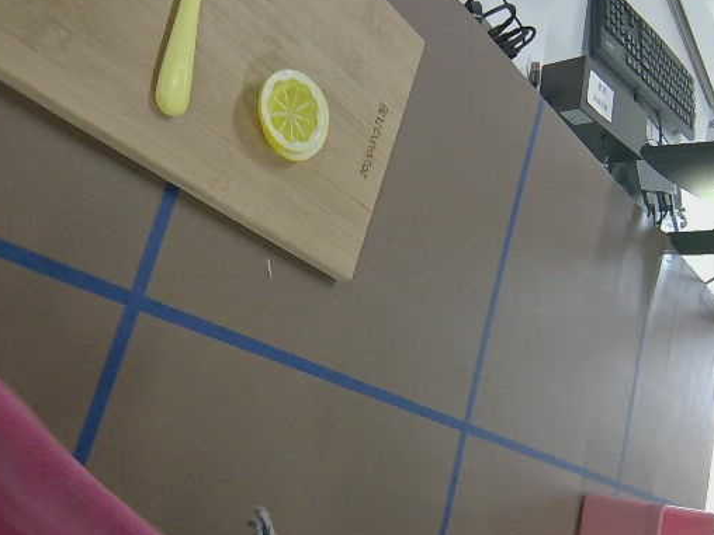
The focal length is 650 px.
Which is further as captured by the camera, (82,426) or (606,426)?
(606,426)

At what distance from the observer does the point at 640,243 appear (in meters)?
0.992

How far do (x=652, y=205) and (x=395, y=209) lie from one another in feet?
2.401

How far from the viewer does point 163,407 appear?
439 mm

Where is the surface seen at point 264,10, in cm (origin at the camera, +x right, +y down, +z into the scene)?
(-6.7, -18.8, 48.1)

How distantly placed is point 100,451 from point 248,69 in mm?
279

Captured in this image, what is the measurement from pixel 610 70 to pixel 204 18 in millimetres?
864

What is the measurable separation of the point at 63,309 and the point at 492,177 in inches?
18.71

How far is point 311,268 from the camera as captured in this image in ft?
1.749

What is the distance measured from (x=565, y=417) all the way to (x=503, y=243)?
0.260 m

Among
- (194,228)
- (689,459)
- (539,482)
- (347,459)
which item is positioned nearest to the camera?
(194,228)

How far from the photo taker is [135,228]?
1.397 feet

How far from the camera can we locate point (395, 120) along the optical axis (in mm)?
584

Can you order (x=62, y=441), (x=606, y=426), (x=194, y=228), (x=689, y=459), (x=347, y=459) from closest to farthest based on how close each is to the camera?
(x=62, y=441)
(x=194, y=228)
(x=347, y=459)
(x=606, y=426)
(x=689, y=459)

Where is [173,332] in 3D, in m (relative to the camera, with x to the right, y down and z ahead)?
(-0.126, 0.044, 0.445)

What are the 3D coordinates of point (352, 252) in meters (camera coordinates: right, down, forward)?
(-0.004, -0.013, 0.547)

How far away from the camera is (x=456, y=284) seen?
671 mm

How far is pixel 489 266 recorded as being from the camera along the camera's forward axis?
713 mm

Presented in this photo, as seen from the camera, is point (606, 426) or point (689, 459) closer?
point (606, 426)

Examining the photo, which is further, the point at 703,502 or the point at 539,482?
the point at 703,502

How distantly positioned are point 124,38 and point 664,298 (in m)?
0.934

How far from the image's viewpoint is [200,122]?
0.442m

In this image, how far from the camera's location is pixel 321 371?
0.541 meters
